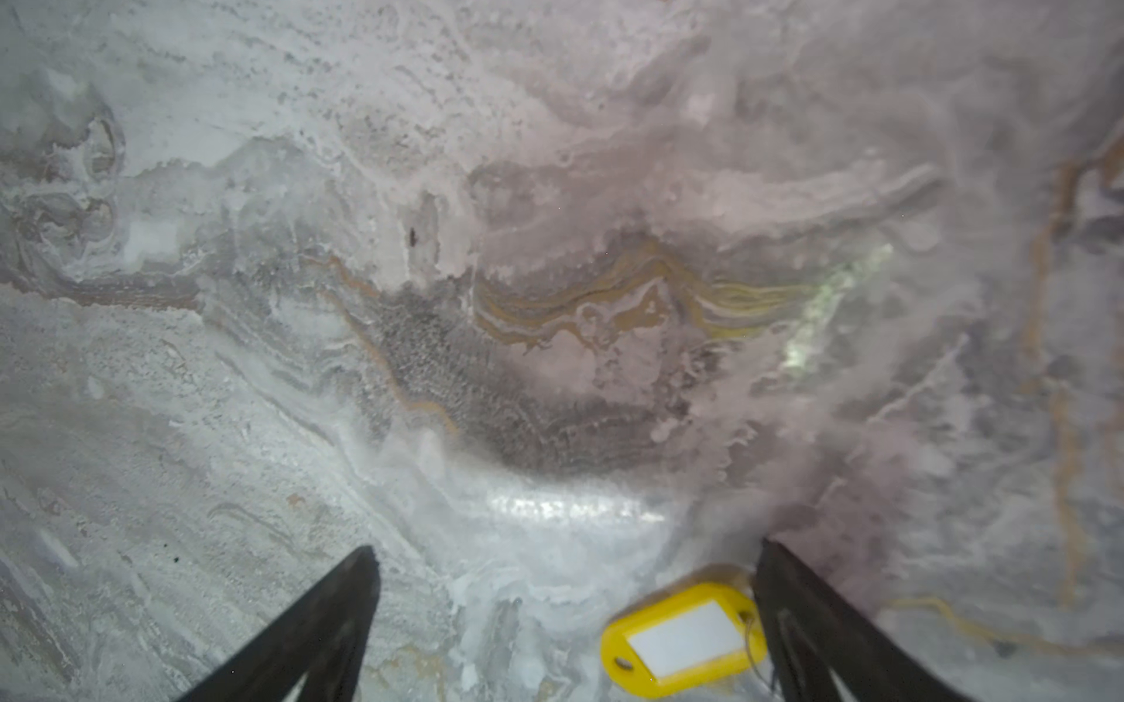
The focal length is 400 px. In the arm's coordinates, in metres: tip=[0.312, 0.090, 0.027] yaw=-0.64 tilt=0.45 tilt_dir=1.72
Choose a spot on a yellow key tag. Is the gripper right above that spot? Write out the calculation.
Yellow key tag: pixel (677, 644)
Spot straight below the gripper: (581, 522)
Gap right in the image ~ 0.026 m
Gap up in the image ~ -0.029 m
Image right, in the arm's axes = (cos(yaw), sin(yaw)) = (cos(-0.64), sin(-0.64)) = (0.802, -0.597)
Image up, in the arm's axes = (-sin(yaw), cos(yaw)) = (0.597, 0.802)
Move = gap right * image right + gap up * image up = 0.026 * (0.802, -0.597) + (-0.029) * (0.597, 0.802) = (0.004, -0.039) m
Target = tip + move = (0.312, 0.090) + (0.004, -0.039) = (0.316, 0.051) m
Distance to move = sqrt(0.004**2 + (-0.039)**2) = 0.039 m
Lined up (within 0.02 m)? 0.039 >= 0.02, so no
